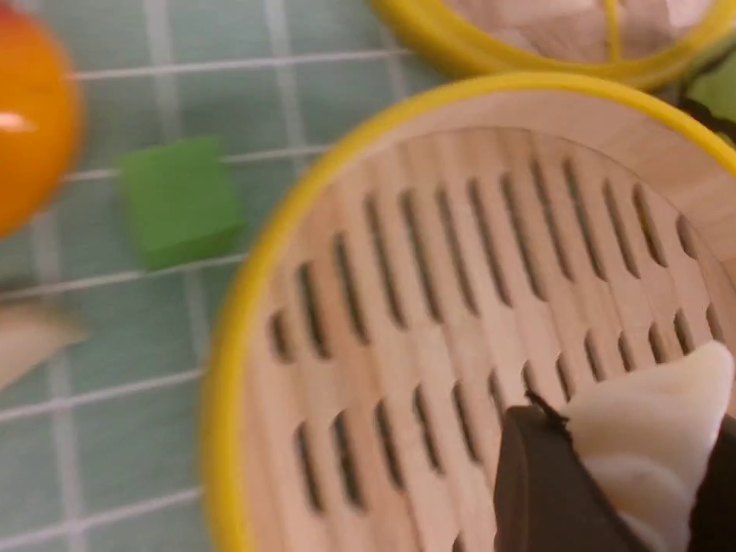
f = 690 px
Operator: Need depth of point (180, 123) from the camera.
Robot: 27.2 cm
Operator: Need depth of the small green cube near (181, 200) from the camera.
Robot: 23.2 cm
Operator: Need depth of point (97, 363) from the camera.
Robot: 24.2 cm
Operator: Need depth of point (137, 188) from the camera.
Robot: 23.1 cm
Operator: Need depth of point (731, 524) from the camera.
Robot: 10.0 cm
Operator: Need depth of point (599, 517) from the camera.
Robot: 8.0 cm
